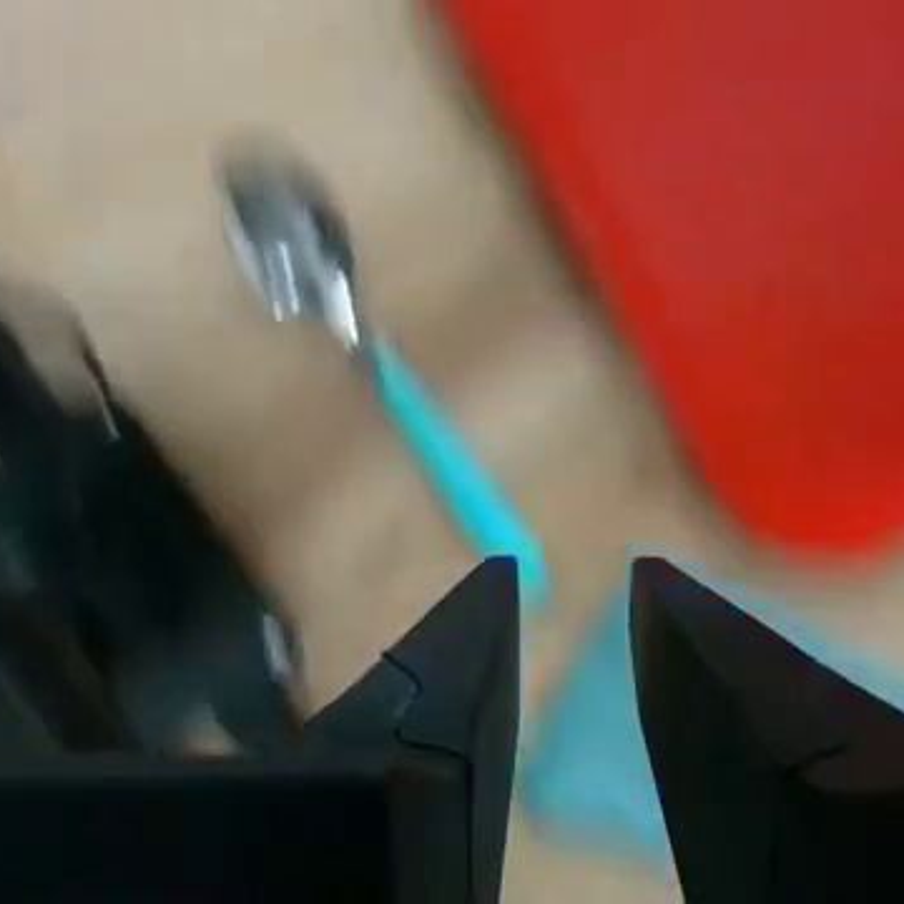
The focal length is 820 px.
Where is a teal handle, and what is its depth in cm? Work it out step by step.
Position in the image: (490, 523)
Edge pixels: (371, 361), (546, 597)
Apparent span = sqrt((546 - 371)**2 + (597 - 361)**2) = 294 px
True span ~ 12.3 cm
Depth = focal length * true span / apparent span = 820 * 12.3 / 294 = 34.3 cm
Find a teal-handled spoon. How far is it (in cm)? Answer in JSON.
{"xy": [285, 224], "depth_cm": 28.9}
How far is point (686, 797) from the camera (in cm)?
8.4
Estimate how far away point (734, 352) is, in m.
0.338
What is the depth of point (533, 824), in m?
0.370
